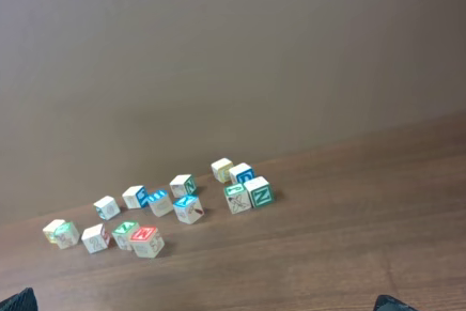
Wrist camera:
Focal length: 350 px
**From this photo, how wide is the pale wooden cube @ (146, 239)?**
4.1 centimetres

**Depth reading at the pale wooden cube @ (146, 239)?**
45.4 centimetres

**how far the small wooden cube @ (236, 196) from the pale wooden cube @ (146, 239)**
13.6 centimetres

